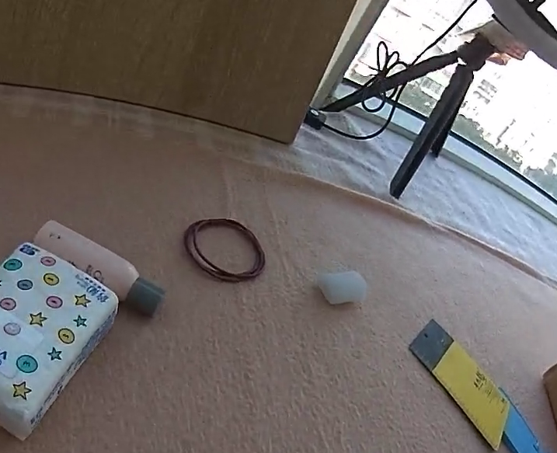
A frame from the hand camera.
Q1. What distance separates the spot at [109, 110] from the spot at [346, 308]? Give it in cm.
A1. 23.1 centimeters

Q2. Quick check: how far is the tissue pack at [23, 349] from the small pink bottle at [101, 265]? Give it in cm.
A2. 6.7 centimeters

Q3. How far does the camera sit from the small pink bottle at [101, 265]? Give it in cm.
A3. 22.0 centimeters

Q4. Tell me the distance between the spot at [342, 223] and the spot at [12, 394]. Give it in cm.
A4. 28.3 centimeters

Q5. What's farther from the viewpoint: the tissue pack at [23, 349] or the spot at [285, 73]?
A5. the spot at [285, 73]

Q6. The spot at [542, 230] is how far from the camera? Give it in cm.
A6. 70.3 centimeters

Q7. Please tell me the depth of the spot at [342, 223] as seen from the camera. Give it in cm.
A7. 37.9 centimeters

